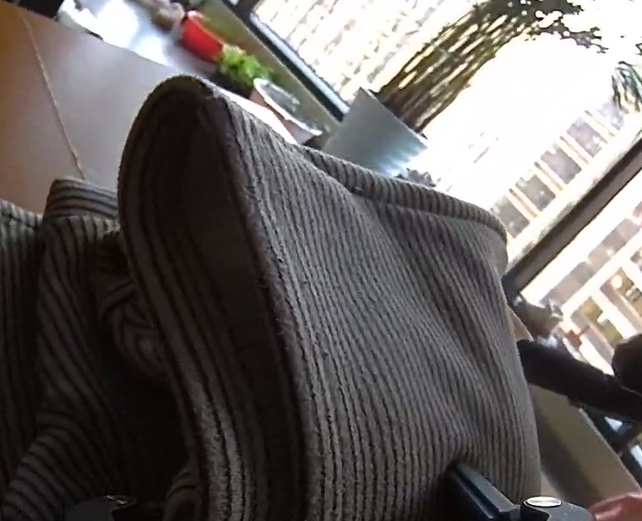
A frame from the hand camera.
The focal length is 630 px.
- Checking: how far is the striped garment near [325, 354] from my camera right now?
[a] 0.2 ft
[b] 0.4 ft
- b
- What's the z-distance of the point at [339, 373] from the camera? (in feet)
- 0.4 ft
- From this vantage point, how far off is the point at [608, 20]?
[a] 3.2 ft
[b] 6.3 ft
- b
